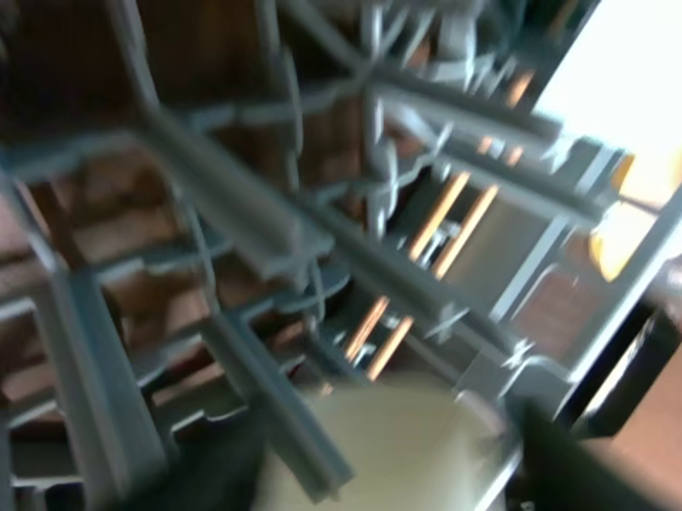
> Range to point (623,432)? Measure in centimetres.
about 93.5 cm
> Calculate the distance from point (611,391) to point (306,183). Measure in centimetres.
about 68.2 cm
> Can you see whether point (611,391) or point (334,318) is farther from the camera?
point (611,391)
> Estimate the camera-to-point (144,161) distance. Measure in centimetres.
about 14.8 cm
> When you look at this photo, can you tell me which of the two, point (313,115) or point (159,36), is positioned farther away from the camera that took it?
point (313,115)
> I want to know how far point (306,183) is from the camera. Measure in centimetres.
about 18.8 cm
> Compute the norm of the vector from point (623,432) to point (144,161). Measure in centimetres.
about 111.3 cm
